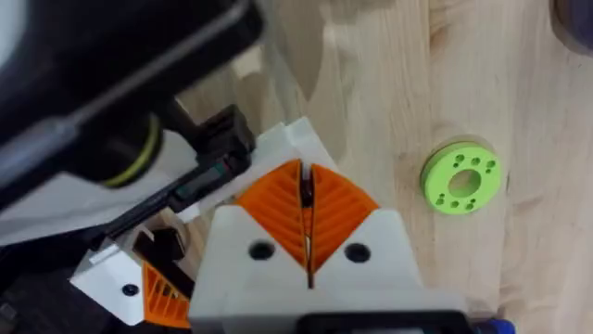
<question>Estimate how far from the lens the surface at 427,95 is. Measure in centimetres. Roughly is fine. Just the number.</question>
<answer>35</answer>
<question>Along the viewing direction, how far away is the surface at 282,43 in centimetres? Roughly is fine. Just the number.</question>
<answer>32</answer>
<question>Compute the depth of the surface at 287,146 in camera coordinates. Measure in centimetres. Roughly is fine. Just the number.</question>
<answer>18</answer>
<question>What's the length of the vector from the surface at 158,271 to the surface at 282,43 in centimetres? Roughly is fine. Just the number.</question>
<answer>22</answer>
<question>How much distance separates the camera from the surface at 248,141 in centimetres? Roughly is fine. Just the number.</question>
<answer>18</answer>
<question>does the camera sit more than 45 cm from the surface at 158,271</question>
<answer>No</answer>
